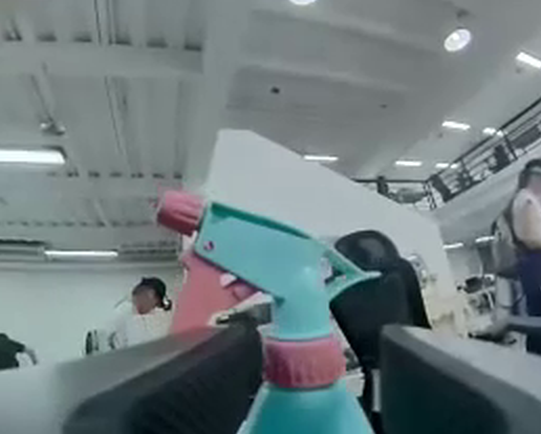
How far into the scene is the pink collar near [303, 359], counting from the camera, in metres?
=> Close to 0.109 m.
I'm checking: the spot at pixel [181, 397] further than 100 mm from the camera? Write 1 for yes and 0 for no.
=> 0
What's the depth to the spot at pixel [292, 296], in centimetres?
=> 11.1 cm or so.
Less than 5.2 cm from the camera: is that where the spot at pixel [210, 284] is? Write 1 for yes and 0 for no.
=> 0
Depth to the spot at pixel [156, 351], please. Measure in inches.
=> The spot at pixel [156, 351] sits about 3.4 in away.
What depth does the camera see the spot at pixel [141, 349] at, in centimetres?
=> Around 8.7 cm.
